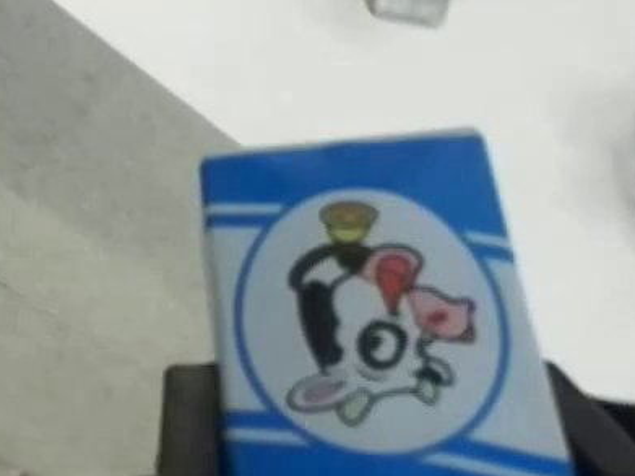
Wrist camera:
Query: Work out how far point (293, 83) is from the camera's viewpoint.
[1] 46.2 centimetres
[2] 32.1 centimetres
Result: [2] 32.1 centimetres
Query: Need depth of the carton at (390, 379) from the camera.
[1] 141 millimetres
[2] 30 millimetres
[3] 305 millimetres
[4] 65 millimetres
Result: [1] 141 millimetres
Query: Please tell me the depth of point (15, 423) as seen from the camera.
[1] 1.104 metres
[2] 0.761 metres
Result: [1] 1.104 metres
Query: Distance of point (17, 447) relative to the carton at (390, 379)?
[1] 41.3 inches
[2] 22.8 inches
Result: [1] 41.3 inches
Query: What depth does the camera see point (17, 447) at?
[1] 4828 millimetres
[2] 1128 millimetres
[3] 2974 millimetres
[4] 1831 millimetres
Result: [2] 1128 millimetres
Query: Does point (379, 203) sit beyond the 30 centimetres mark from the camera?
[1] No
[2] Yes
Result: [1] No
